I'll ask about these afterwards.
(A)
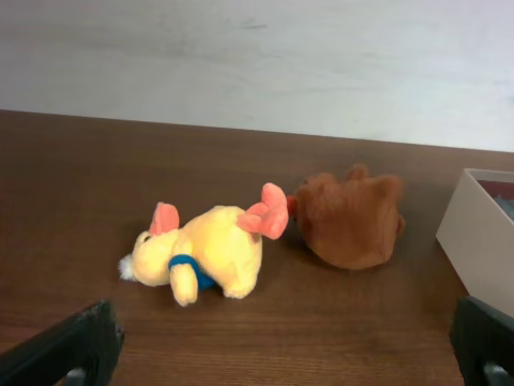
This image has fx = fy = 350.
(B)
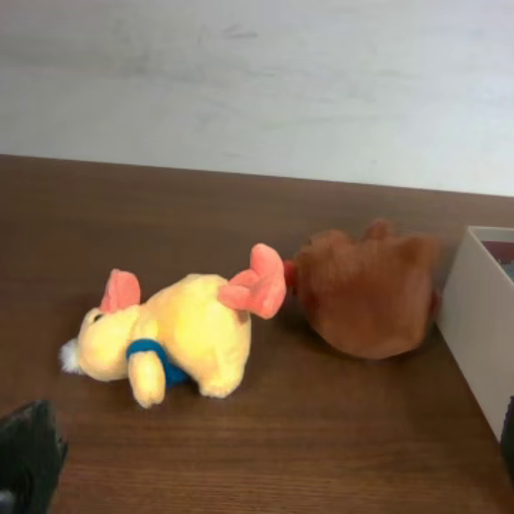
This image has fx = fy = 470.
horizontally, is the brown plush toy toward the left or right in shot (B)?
Right
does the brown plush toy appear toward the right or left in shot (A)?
Right
